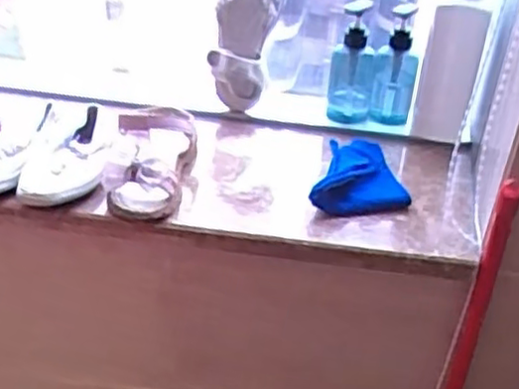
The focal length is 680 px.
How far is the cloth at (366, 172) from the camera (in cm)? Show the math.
Edge pixels: (308, 196), (411, 196)
Physical span ≈ 12.9 cm
Span in pixels = 411 − 308 = 103 px
Distance = focal length × physical span ÷ span in pixels = 680 × 12.9 ÷ 103 = 85.2 cm
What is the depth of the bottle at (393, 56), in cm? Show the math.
Edge pixels: (402, 3), (389, 125)
Physical span ≈ 16.6 cm
Span in pixels = √((402 − 389)² + (125 − 3)²) = 123 px
Distance = focal length × physical span ÷ span in pixels = 680 × 16.6 ÷ 123 = 91.8 cm
